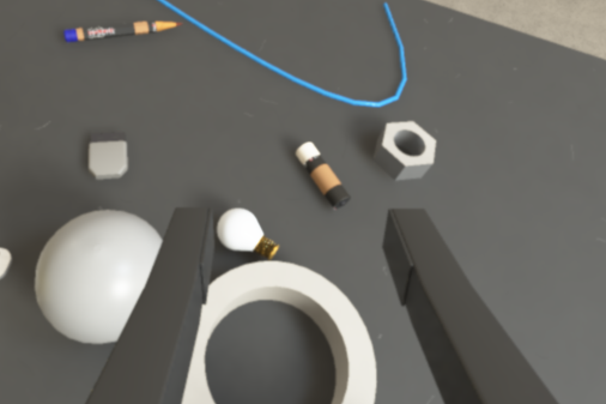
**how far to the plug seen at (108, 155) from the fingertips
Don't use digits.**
twenty-two centimetres

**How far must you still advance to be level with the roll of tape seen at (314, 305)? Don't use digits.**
nine centimetres

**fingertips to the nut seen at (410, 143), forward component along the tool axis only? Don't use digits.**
twenty-two centimetres

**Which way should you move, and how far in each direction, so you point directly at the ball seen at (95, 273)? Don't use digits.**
nine centimetres to the left and seven centimetres down

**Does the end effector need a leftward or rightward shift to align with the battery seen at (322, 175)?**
right

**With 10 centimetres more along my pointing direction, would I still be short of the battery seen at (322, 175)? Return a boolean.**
true

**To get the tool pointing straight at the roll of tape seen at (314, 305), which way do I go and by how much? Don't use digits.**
two centimetres to the right and thirteen centimetres down

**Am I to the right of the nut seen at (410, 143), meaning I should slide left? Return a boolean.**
false

